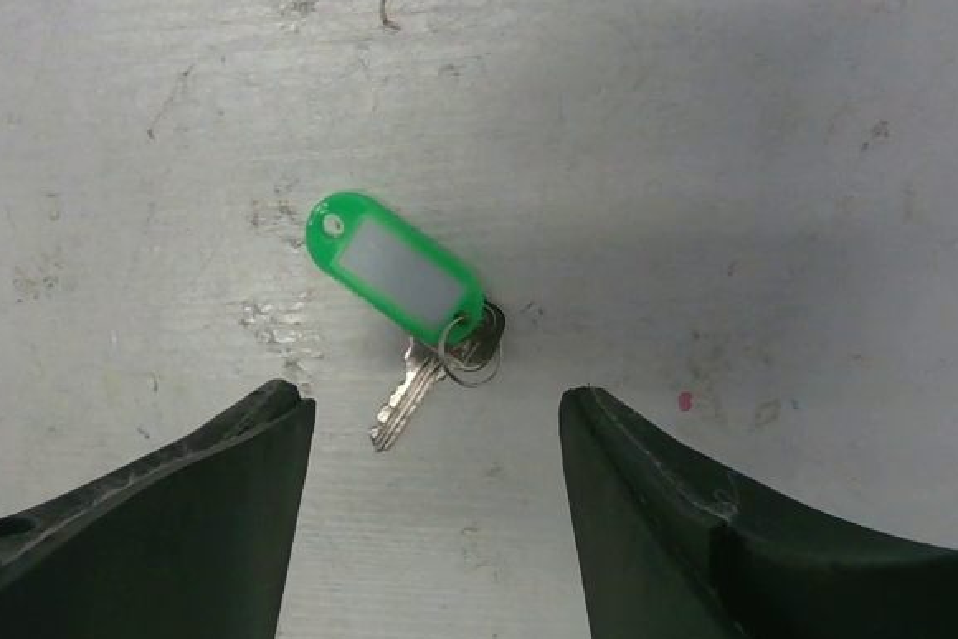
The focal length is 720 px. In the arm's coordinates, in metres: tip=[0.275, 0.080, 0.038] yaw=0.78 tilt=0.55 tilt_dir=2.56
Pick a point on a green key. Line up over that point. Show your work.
Green key: pixel (370, 250)
Spot straight below the gripper: (450, 331)
Error right in the image ≈ -0.020 m
Error up in the image ≈ 0.020 m
Image right, in the arm's axes = (cos(yaw), sin(yaw)) = (cos(0.78), sin(0.78)) = (0.711, 0.703)
Image up, in the arm's axes = (-sin(yaw), cos(yaw)) = (-0.703, 0.711)
Move = error right * image right + error up * image up = -0.020 * (0.711, 0.703) + 0.020 * (-0.703, 0.711) = (-0.028, 0.000) m
Target = tip + move = (0.275, 0.080) + (-0.028, 0.000) = (0.247, 0.080) m
Length of the move = sqrt((-0.028)^2 + 0.000^2) = 0.028 m
Lined up before moving (within 0.02 m)? 0.028 >= 0.02, so no
